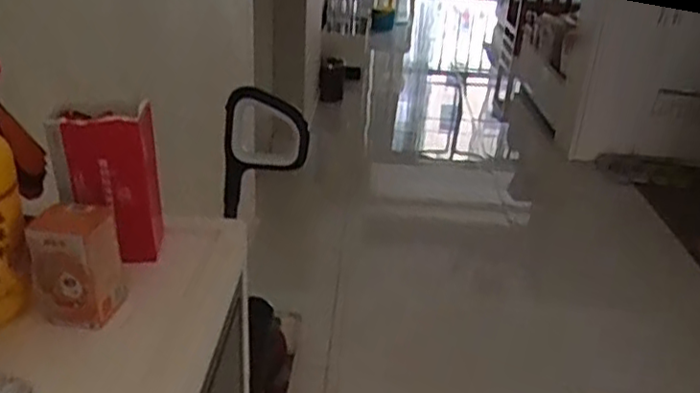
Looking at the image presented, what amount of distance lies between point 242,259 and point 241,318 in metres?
0.089

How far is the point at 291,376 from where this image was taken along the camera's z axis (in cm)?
226.8

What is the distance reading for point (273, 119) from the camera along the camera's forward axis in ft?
4.042

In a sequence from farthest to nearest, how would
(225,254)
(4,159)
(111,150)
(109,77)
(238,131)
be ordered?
1. (238,131)
2. (109,77)
3. (225,254)
4. (111,150)
5. (4,159)

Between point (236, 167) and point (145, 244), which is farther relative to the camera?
point (236, 167)

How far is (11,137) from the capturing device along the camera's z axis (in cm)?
67.4

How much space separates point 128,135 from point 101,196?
77 millimetres

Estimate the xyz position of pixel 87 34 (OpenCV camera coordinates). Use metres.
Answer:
(-0.437, -0.271, 1.107)

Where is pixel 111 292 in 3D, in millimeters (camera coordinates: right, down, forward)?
(-227, 92, 633)

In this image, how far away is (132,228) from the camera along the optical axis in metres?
0.700

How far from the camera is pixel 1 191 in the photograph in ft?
1.850

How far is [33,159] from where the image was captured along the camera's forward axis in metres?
0.695

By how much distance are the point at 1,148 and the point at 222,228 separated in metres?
0.256

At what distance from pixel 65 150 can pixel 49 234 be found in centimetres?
10.6

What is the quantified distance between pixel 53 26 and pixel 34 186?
0.527m

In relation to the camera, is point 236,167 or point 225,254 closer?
point 225,254

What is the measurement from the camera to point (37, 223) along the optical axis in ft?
1.970

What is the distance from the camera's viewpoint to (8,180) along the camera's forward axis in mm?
572

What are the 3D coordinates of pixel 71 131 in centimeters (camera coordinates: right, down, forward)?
(-26.6, -6.2, 63.4)

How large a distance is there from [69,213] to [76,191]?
0.076 meters

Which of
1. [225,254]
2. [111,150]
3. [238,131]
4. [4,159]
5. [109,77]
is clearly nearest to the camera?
[4,159]

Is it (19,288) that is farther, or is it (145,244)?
(145,244)

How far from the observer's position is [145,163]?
2.197 ft
